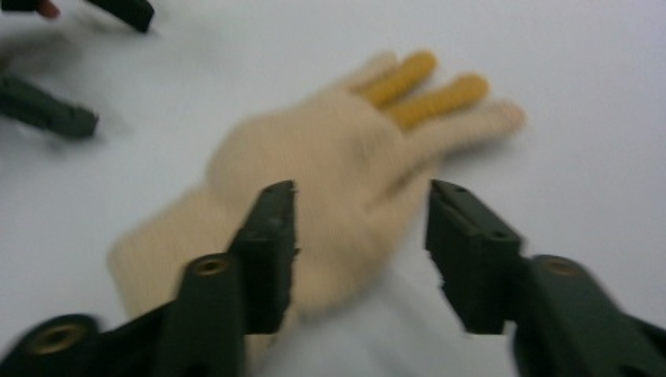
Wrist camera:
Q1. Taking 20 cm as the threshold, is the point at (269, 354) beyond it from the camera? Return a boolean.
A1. False

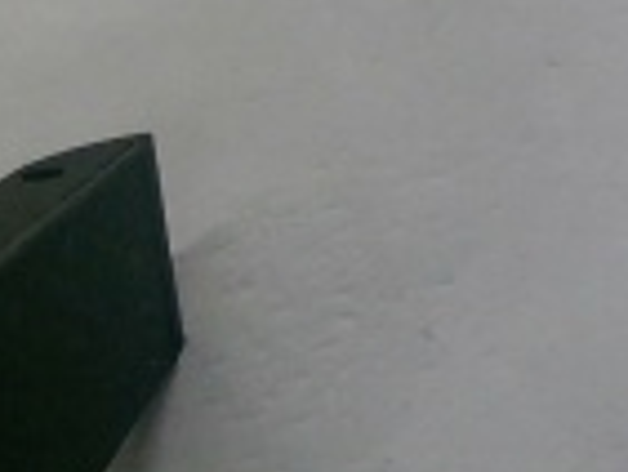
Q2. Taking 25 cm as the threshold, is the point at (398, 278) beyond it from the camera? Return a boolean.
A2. False

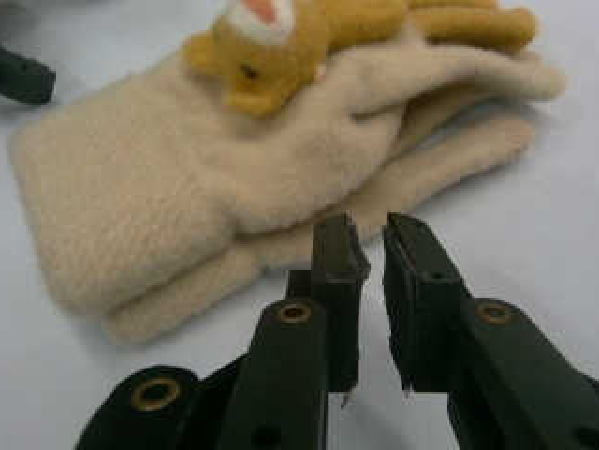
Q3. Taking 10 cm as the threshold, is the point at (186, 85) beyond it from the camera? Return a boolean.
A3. True

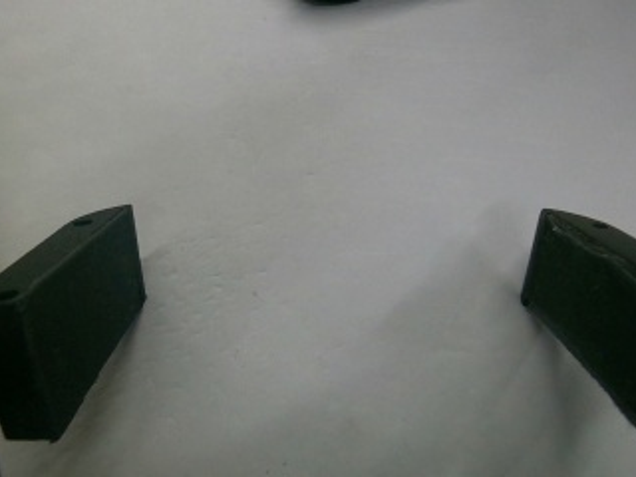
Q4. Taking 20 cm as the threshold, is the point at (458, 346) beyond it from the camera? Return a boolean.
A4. False

